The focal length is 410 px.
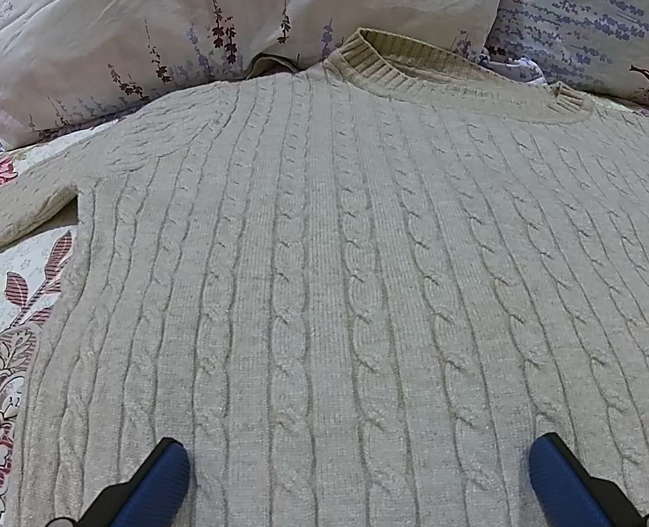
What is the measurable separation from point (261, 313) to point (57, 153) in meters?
0.246

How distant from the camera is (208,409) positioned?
108 millimetres

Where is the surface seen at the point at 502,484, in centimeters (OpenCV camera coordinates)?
(4.6, 5.6, 8.7)

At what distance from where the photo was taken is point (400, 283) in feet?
0.459

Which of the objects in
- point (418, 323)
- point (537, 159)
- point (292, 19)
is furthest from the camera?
point (292, 19)

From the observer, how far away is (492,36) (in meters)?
0.317

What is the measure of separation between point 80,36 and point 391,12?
0.256 meters

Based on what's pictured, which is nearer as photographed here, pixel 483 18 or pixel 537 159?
pixel 537 159

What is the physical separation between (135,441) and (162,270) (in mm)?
69

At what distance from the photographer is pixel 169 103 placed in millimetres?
277

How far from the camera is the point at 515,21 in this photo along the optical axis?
300 millimetres

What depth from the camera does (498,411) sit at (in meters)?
0.103

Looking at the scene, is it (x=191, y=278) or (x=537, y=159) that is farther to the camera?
(x=537, y=159)

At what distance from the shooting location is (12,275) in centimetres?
17.0

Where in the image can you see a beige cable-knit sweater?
(363, 268)

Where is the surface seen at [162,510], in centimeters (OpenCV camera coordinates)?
(-4.0, 5.6, 7.8)

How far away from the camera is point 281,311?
0.132 m

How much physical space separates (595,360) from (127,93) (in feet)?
1.247
